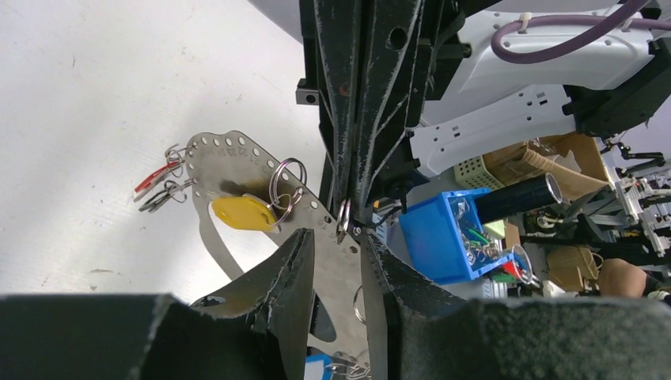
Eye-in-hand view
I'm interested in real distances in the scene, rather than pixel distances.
Q1. What is the distance between the spot at (504, 55) and the spot at (202, 57), measured point to point?
A1. The straight-line distance between the spot at (504, 55) and the spot at (202, 57) is 39.8 cm.

Q2. What's the z-distance of the spot at (117, 62) from the camera?
A2. The distance from the camera to the spot at (117, 62) is 40.5 cm.

Q3. distance camera the spot at (540, 266)
A3. The spot at (540, 266) sits 366.7 cm from the camera.

Q4. How far away from the viewer does the spot at (114, 103) sit?
A4. In this image, the depth of the spot at (114, 103) is roughly 38.7 cm.

Q5. What's the range from the camera to the spot at (504, 55)?
A5. As far as I can tell, the spot at (504, 55) is 31.2 cm from the camera.

Q6. what's the real distance the spot at (540, 266) to the spot at (114, 103)
A6. As the crow flies, the spot at (540, 266) to the spot at (114, 103) is 416.7 cm.

